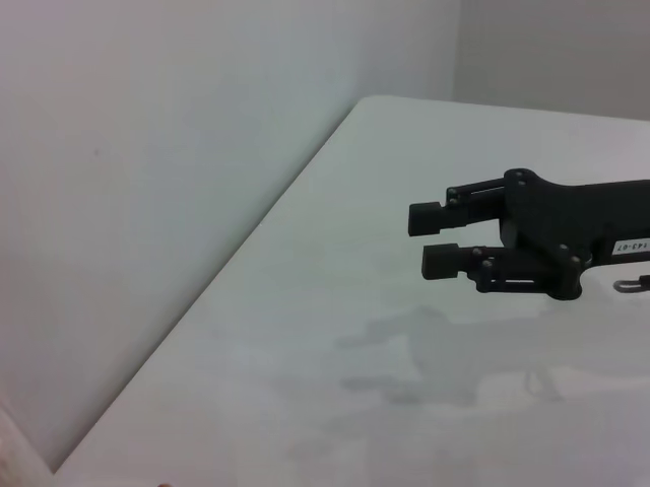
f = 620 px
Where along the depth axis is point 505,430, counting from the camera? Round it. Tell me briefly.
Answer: Point 505,430 is at a depth of 38 cm.
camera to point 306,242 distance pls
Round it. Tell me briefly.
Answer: The photo places point 306,242 at a depth of 54 cm.
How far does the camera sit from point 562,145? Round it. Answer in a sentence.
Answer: In this image, the depth of point 562,145 is roughly 65 cm.
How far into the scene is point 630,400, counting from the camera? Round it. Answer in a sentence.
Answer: Relative to the camera, point 630,400 sits at a depth of 40 cm.
